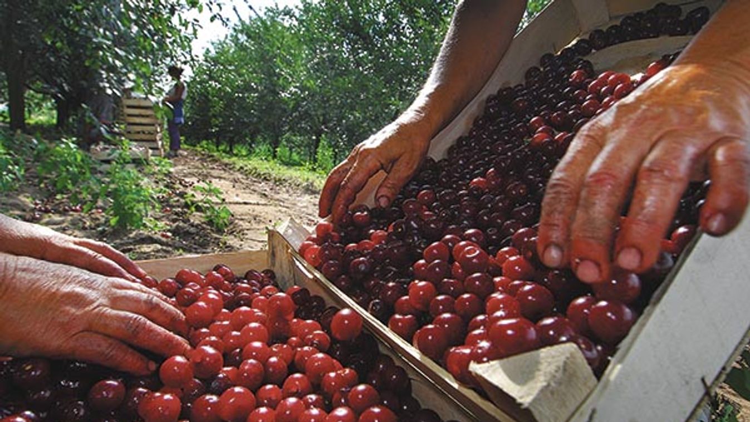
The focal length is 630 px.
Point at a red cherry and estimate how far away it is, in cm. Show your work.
Location: (514, 335)
Endpoints: (489, 333), (538, 338)
Size in the image = √((538 - 489)² + (338 - 333)²) = 49 px
Physical size ≈ 2.2 cm
Depth = focal length × physical size / size in the image = 630 × 2.2 / 49 = 28.3 cm
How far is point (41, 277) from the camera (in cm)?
33.0
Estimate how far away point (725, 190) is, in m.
0.263
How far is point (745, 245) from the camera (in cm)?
28.2
